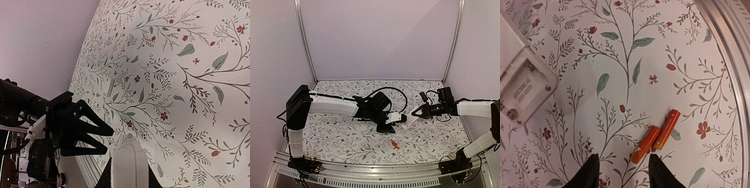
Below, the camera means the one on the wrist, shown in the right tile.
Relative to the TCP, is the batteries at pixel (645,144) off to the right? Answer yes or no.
Yes.
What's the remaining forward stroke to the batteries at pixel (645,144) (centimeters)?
2.8cm.
